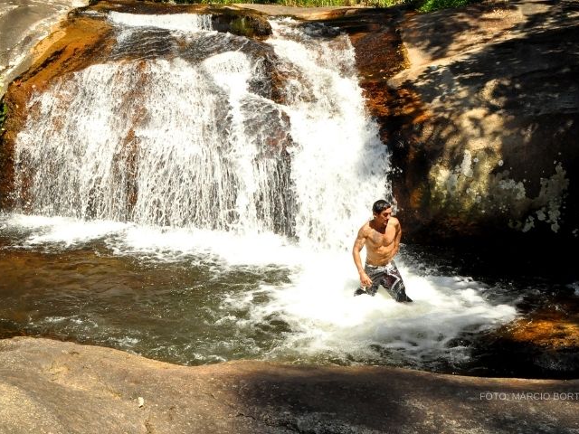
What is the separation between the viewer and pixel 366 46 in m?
12.0

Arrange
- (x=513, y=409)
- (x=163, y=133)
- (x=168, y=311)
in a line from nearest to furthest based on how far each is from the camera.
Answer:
(x=513, y=409) < (x=168, y=311) < (x=163, y=133)

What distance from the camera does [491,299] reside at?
7.15 m

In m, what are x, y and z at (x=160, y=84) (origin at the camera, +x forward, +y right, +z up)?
(10.73, -2.28, 2.35)

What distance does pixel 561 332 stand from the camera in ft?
18.9

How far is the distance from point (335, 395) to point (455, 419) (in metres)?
0.73

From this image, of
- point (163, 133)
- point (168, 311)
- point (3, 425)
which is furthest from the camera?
point (163, 133)

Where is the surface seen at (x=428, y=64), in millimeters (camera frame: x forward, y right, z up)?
(10315, 2372, 2604)

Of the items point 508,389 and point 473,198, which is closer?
point 508,389

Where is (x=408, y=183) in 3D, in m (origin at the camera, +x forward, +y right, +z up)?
(8.96, 1.76, 0.50)

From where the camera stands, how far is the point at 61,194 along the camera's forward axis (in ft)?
34.2

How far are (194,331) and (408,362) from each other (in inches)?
89.3

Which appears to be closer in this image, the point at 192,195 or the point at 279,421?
the point at 279,421

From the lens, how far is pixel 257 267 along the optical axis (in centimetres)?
826

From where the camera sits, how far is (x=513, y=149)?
8.30 meters

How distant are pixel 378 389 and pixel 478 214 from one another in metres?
5.15

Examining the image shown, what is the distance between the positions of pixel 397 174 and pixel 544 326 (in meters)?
3.68

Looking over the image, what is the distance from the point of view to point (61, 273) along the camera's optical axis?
8.00m

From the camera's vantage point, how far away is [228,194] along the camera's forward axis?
966 centimetres

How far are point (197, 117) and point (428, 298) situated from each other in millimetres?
5207

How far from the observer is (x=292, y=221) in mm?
9406

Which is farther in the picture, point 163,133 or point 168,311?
point 163,133

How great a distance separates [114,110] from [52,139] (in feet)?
3.85
